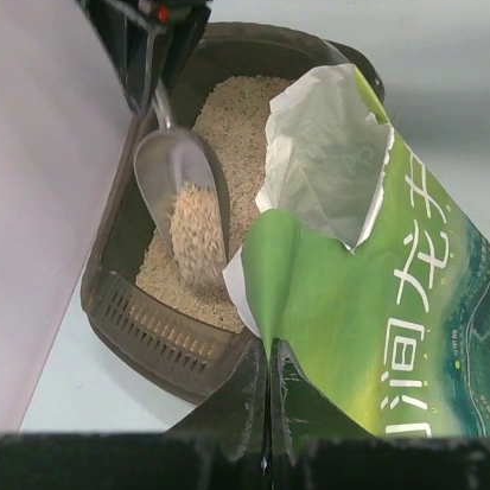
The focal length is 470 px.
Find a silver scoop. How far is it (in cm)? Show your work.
Pixel: (173, 158)
Edge pixels: (140, 191), (219, 162)
Size in pixels = sqrt((219 - 140)^2 + (191 - 162)^2) = 84 px
Physical size ≈ 7.8 cm
Distance from the camera = focal length * physical size / size in pixels = 470 * 7.8 / 84 = 43.6 cm
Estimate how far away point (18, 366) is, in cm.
60.9
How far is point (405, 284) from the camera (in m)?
0.21
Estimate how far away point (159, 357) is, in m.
0.44
